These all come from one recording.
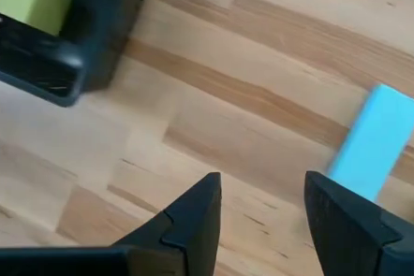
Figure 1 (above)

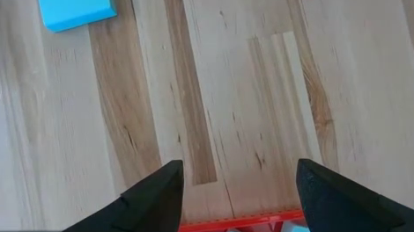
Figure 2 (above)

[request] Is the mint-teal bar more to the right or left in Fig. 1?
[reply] right
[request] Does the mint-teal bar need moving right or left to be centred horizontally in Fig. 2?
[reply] right
